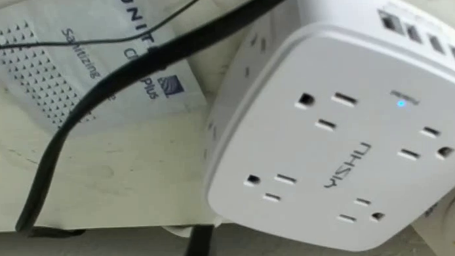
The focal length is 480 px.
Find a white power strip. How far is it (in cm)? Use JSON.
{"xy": [362, 113], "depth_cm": 17.0}
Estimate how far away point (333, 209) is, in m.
0.210
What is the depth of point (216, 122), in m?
0.196
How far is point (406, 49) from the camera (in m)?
0.153
